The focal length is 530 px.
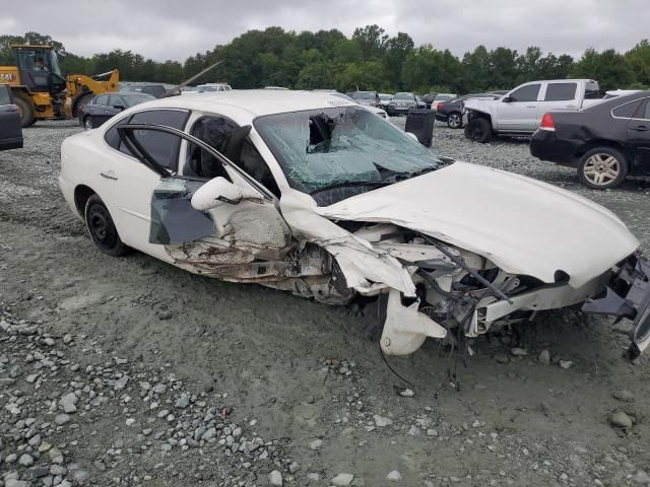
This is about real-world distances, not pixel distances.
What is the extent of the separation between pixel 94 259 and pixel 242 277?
77.2 inches

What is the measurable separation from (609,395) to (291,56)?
82000 millimetres

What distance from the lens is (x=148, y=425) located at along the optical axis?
276 centimetres

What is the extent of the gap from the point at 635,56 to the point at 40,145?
159 feet

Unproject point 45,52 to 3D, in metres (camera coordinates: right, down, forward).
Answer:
(-10.07, -6.89, 18.91)

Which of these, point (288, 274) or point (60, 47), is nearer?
point (288, 274)

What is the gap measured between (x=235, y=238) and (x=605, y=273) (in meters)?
2.31

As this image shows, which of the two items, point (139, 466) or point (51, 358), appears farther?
point (51, 358)

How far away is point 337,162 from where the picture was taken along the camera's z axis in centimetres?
365

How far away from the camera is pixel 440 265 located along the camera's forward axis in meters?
2.78

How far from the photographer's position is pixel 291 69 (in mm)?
74438

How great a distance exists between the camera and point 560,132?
7.99m

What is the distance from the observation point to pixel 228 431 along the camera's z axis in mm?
2699

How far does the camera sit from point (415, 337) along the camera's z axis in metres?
2.82

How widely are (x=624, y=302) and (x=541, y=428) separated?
2.71 ft

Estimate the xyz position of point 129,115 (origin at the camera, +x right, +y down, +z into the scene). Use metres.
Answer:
(-1.73, -1.14, 4.65)

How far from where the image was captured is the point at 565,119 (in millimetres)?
7973

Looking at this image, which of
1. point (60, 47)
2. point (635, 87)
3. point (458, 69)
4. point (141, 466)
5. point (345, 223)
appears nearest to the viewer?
point (141, 466)

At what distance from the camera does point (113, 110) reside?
1477 centimetres

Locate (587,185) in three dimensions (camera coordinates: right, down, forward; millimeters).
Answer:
(4013, -893, 8031)

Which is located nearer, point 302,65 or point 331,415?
point 331,415

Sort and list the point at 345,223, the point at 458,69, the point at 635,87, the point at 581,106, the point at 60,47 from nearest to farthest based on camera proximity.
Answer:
the point at 345,223
the point at 581,106
the point at 635,87
the point at 458,69
the point at 60,47

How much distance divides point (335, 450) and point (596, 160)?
6977 millimetres
